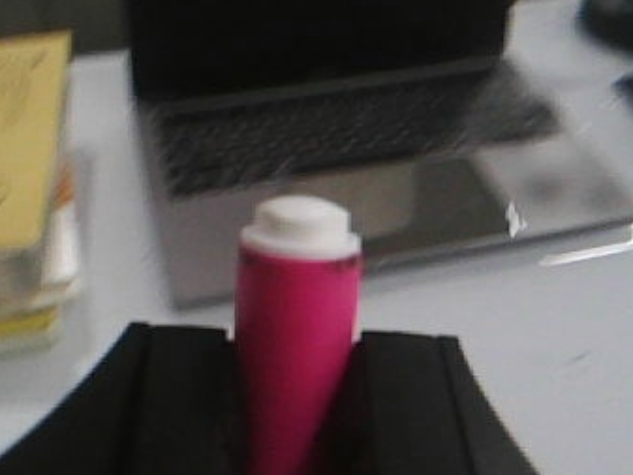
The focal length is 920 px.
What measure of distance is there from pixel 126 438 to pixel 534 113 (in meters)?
0.616

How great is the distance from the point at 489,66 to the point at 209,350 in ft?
2.118

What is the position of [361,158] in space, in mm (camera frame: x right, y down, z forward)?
(31, -54, 625)

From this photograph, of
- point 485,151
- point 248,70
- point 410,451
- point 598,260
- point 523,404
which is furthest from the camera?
point 248,70

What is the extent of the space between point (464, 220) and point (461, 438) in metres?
0.490

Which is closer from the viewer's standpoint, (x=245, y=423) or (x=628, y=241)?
(x=245, y=423)

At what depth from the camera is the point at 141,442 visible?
9.1 centimetres

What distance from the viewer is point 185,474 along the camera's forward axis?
8.6 cm

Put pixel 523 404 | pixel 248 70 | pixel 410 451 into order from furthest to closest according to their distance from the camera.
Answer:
pixel 248 70 → pixel 523 404 → pixel 410 451

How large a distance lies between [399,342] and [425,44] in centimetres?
62.7

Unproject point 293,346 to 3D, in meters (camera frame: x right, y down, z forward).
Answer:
(-0.003, 0.012, 0.106)

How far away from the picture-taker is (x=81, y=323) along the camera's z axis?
0.516 m

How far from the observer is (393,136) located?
645mm

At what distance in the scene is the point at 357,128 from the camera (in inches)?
25.65

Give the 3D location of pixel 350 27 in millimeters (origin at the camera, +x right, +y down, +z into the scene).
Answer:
(25, -158, 687)

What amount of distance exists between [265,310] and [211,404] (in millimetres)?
13

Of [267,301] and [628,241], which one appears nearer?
[267,301]

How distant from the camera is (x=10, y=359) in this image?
496 millimetres

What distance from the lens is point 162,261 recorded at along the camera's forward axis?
0.541 m

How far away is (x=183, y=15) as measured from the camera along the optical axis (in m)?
0.644

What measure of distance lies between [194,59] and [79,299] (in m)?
0.217

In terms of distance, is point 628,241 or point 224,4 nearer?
point 628,241

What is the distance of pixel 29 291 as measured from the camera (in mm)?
483
